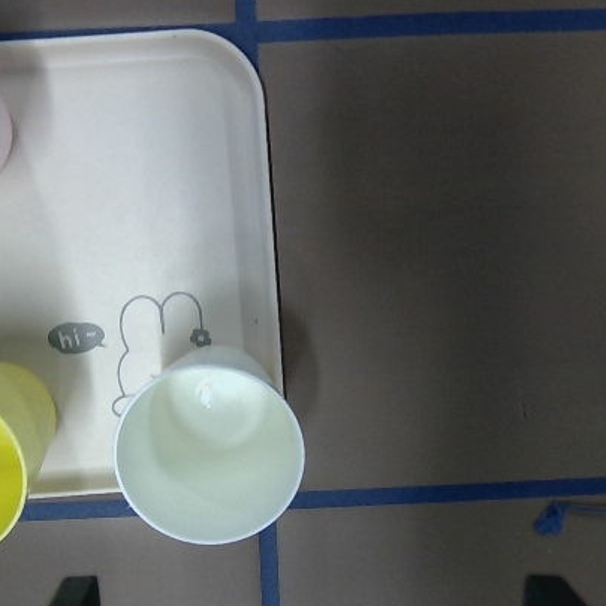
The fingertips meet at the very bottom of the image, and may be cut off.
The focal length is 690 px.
> Would moving the gripper 3.9 inches in its pointing direction leave it still before the IKEA cup at 208,442? Return a boolean.
True
> How far left or right should I steer the arm to line up with the IKEA cup at 208,442?
Looks like 1.7 inches left.
